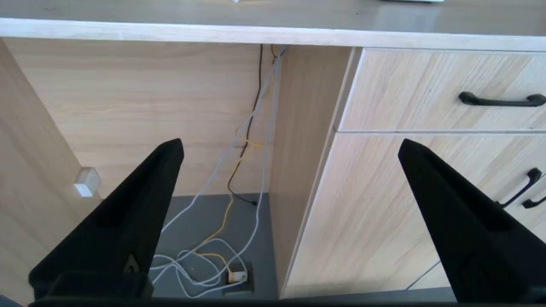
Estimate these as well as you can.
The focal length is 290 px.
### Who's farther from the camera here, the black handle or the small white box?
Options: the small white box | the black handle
the small white box

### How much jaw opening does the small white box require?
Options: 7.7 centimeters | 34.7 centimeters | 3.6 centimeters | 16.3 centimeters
7.7 centimeters

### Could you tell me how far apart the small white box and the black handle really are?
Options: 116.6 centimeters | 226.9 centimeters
116.6 centimeters

